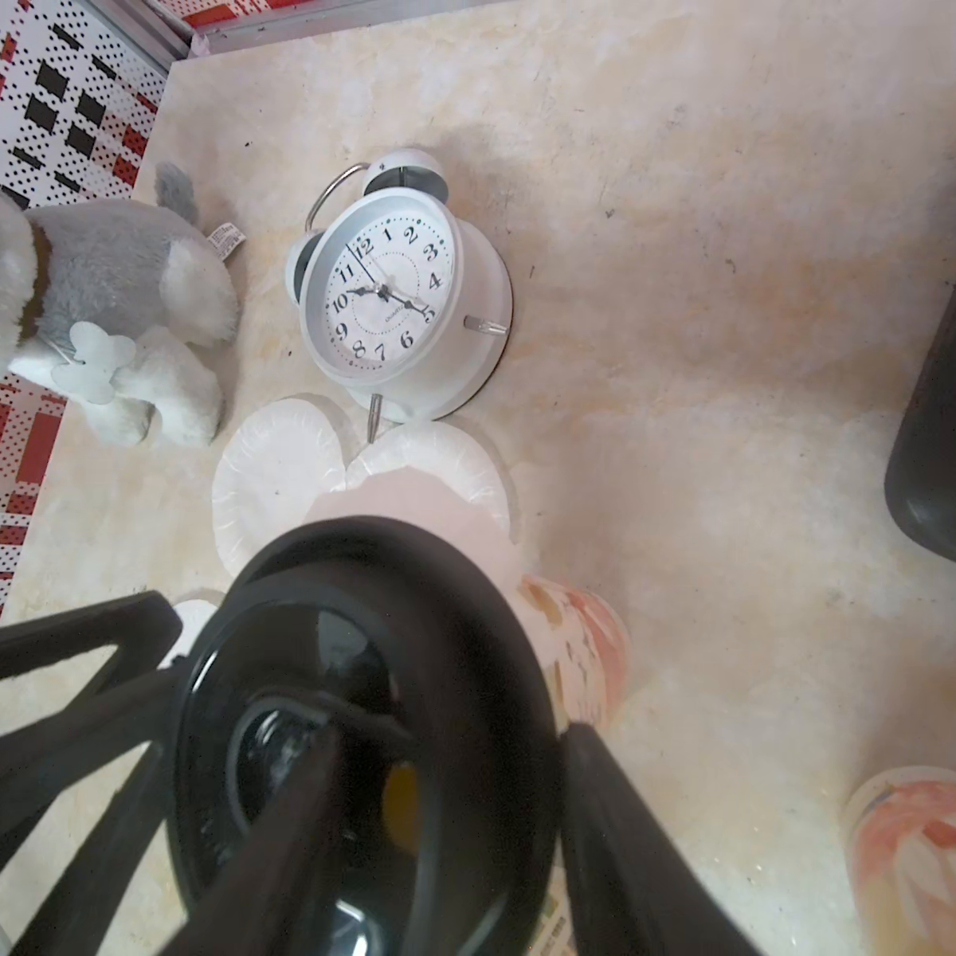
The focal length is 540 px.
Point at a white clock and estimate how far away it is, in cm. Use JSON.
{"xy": [397, 284], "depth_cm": 28.3}
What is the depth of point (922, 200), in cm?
22.1
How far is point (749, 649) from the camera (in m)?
0.225
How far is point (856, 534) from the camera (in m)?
0.214
